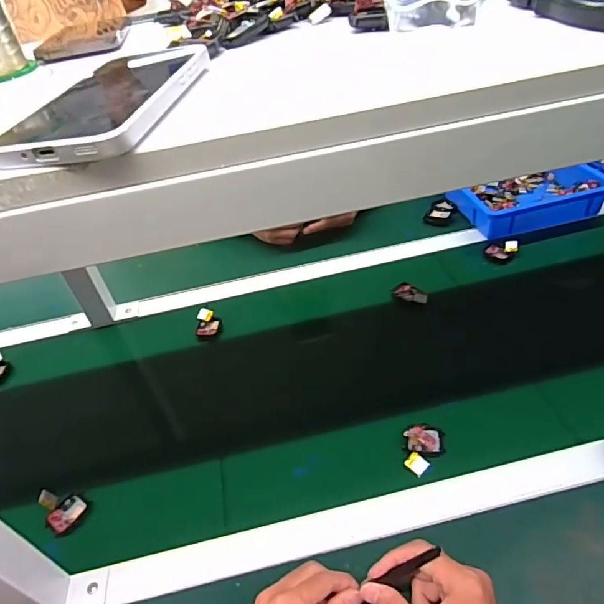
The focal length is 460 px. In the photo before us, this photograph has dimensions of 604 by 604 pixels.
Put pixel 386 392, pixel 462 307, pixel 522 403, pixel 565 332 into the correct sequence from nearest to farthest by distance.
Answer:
pixel 522 403, pixel 462 307, pixel 386 392, pixel 565 332

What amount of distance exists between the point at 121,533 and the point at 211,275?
1.535 feet

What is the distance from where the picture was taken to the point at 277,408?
36.53 inches

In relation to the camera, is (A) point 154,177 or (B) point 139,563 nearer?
(A) point 154,177

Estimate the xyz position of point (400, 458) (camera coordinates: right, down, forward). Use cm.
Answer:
(11.4, 18.1, 53.1)

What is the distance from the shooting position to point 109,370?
0.846 meters

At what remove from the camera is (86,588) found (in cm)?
46.9

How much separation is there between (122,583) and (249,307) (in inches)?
17.88

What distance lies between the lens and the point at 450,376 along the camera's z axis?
0.781m

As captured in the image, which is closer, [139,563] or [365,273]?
[139,563]

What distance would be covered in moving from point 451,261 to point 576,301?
51.8cm

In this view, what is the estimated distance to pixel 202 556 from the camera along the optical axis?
1.639ft

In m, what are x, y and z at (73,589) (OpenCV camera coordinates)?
(-0.232, 0.292, 0.467)

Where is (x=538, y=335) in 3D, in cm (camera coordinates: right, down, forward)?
(59.4, 8.5, 115.4)

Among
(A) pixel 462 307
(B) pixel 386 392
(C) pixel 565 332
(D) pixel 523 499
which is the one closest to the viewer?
(D) pixel 523 499

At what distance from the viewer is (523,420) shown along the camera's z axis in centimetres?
61.1

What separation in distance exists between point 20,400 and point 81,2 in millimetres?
1229

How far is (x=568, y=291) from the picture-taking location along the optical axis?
1.124 meters

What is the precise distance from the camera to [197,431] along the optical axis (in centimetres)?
93.6

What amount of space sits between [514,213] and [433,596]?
24.65 inches

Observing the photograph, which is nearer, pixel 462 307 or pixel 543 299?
pixel 462 307

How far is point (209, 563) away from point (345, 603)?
16.5 centimetres

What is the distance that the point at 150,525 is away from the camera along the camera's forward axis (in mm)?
519
